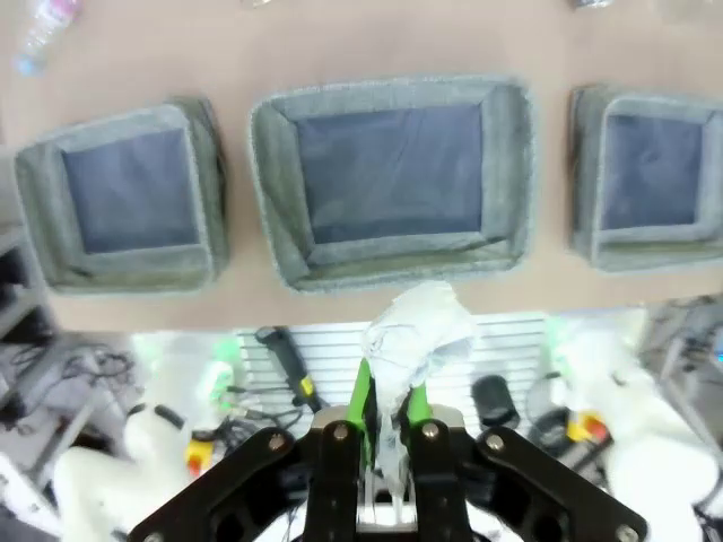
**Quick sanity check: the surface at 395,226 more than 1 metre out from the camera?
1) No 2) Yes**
1) No

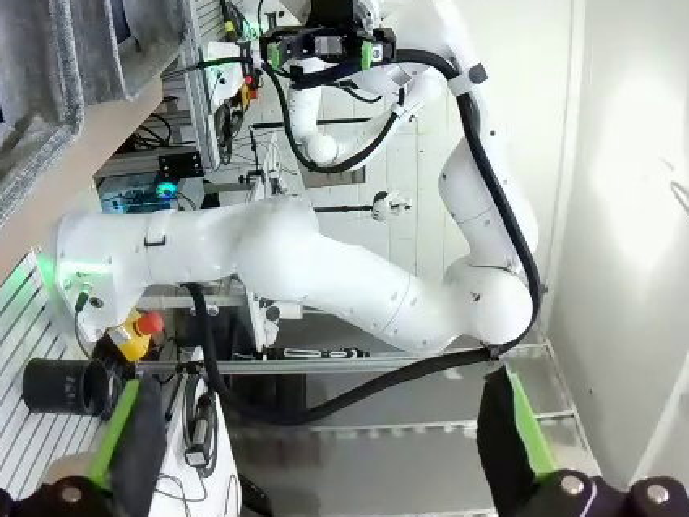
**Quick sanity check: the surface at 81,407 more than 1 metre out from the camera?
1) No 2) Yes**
1) No

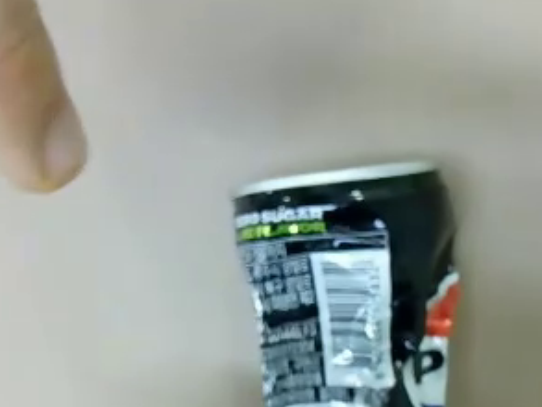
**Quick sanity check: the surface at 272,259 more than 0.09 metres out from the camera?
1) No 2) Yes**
2) Yes

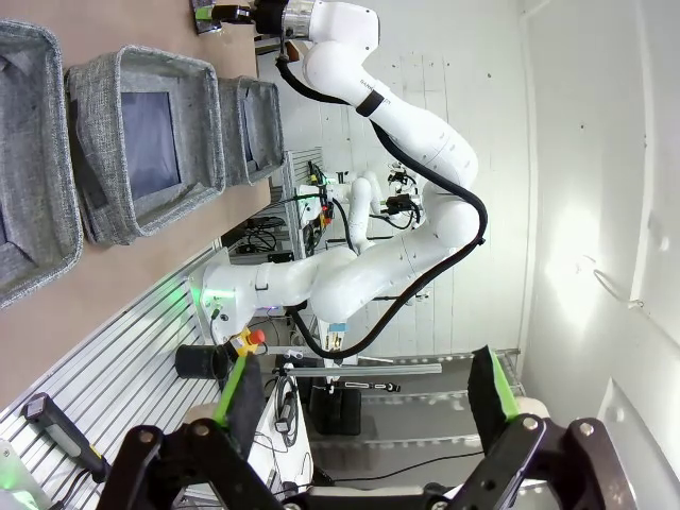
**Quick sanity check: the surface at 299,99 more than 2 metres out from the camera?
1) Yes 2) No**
1) Yes

